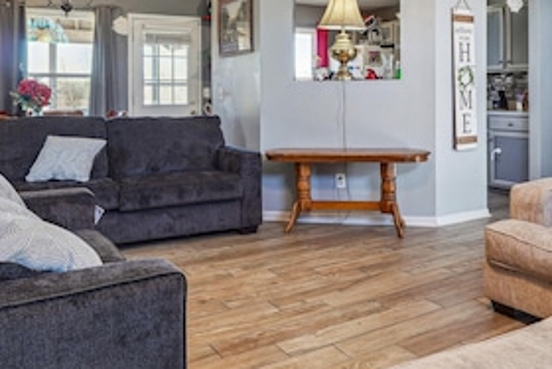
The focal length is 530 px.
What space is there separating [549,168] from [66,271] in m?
4.88

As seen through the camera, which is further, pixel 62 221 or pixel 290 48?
pixel 290 48

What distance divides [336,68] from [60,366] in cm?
338

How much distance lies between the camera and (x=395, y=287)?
286 cm

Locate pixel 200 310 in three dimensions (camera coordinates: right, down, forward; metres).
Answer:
(-0.35, 0.58, 2.63)

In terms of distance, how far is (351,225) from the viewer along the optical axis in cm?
419

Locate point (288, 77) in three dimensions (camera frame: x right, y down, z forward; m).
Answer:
(0.11, -0.87, 4.19)

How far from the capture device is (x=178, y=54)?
22.5 ft

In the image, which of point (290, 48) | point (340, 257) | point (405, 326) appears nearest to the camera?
point (405, 326)

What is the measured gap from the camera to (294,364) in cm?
208

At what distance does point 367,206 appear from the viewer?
3924 mm

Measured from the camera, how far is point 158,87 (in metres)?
6.82

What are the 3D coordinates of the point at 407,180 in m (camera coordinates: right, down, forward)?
(1.08, -0.05, 4.28)

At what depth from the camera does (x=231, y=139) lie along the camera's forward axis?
474 cm

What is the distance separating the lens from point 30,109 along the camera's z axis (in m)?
5.21

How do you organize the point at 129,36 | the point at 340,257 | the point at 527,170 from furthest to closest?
the point at 129,36
the point at 527,170
the point at 340,257

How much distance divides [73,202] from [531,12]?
14.4 ft

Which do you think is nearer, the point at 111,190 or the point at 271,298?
the point at 271,298

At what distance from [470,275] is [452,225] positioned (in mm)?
1274

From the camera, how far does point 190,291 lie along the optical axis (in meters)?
2.92

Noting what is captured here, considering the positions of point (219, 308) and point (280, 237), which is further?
point (280, 237)

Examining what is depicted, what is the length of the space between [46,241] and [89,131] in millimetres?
2931

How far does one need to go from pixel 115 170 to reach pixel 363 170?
1923mm
